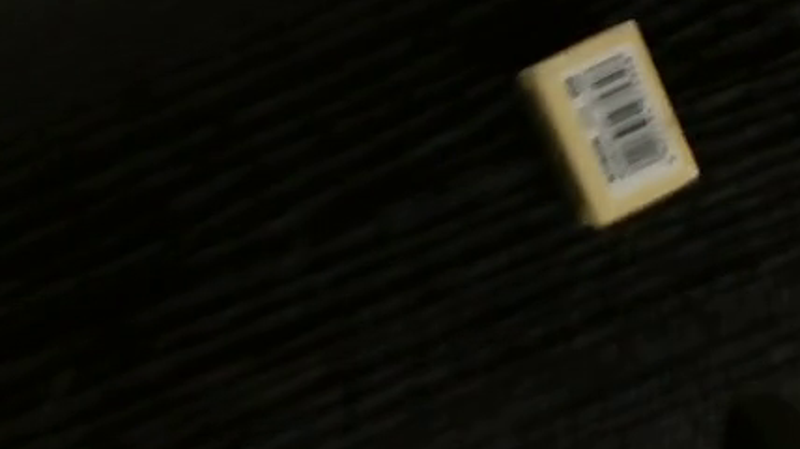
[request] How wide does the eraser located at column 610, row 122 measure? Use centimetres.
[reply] For the eraser located at column 610, row 122, the width is 2.3 centimetres.
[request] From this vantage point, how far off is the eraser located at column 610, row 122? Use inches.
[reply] The camera is separated from the eraser located at column 610, row 122 by 8.1 inches.
